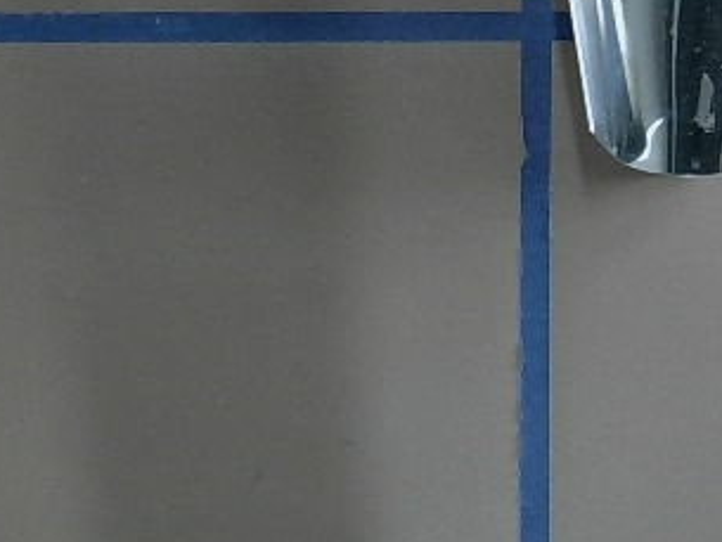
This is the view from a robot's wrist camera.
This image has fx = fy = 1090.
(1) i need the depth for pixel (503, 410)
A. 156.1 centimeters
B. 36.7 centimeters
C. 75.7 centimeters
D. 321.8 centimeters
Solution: B.
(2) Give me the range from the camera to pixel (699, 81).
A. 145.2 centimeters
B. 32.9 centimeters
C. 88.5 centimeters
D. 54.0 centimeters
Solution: B.
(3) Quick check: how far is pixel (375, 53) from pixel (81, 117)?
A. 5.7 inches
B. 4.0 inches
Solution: B.
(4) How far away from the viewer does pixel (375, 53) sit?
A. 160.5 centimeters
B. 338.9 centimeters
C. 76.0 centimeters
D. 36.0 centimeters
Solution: D.
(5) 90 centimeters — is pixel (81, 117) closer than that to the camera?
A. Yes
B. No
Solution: A.
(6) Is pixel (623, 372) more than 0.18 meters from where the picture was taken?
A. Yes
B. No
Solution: A.
